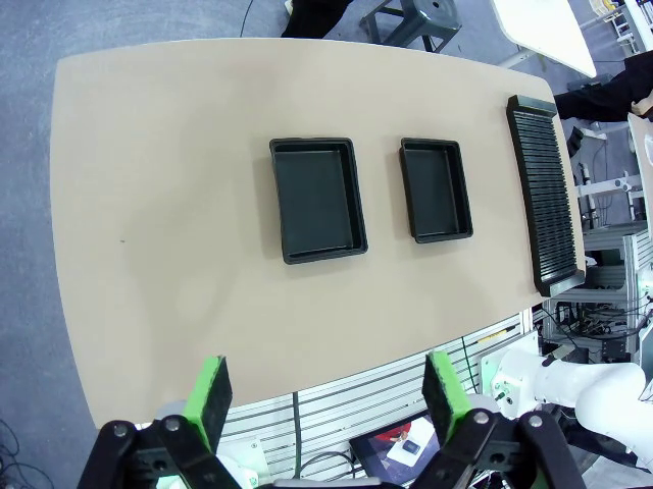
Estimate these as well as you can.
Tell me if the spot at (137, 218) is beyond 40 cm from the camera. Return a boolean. true
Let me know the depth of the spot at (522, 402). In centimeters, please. around 81.5 cm
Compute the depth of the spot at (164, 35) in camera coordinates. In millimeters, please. around 1294 mm
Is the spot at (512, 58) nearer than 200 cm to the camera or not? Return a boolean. true
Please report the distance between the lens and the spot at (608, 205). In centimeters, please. around 253.7 cm
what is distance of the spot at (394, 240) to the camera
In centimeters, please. around 63.6 cm
